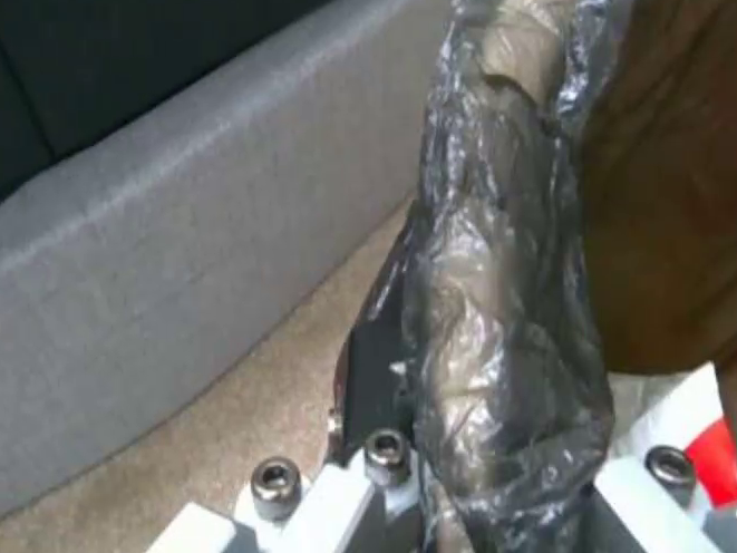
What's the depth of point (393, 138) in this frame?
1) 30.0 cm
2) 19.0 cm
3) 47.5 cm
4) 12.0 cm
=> 3)
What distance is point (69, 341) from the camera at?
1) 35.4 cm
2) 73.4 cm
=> 1)
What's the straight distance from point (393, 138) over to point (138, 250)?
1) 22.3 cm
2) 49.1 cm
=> 1)
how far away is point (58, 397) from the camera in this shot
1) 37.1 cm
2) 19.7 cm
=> 1)
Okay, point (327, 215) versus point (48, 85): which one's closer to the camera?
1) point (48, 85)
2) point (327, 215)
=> 1)
